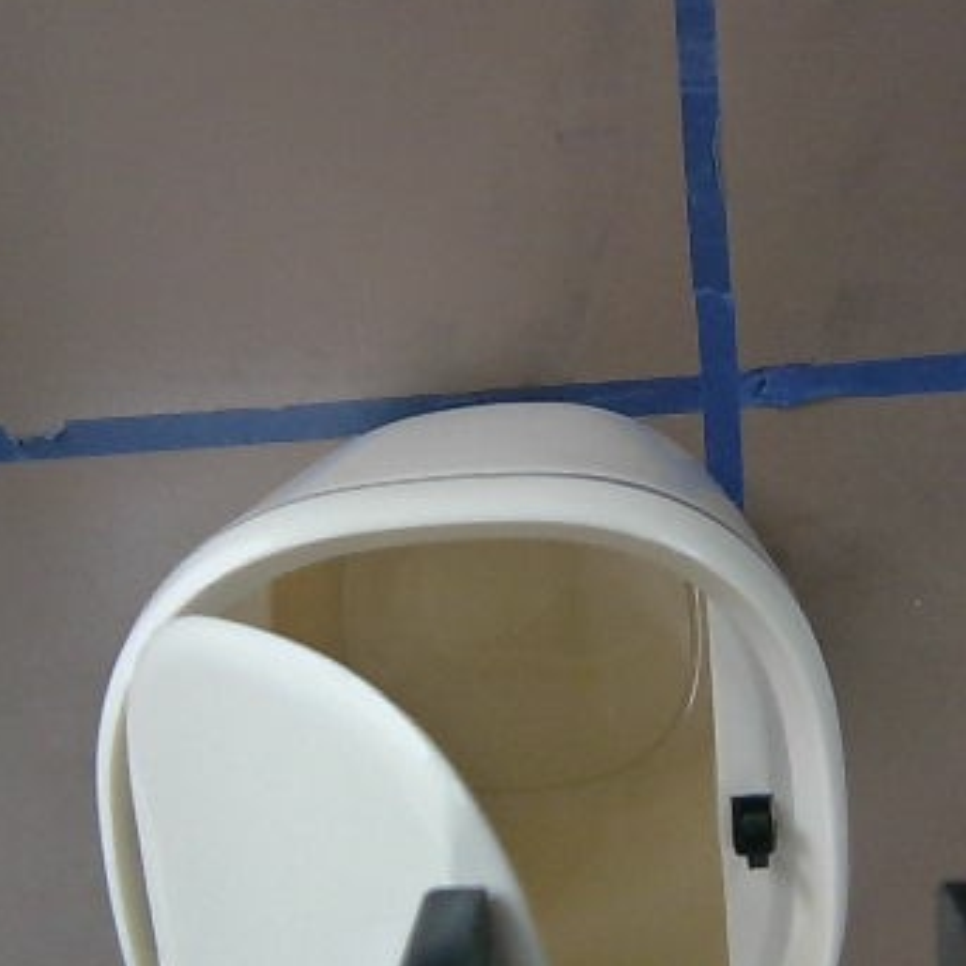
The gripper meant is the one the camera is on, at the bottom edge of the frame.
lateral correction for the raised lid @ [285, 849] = Left.
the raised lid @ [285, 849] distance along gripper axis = 4 centimetres.
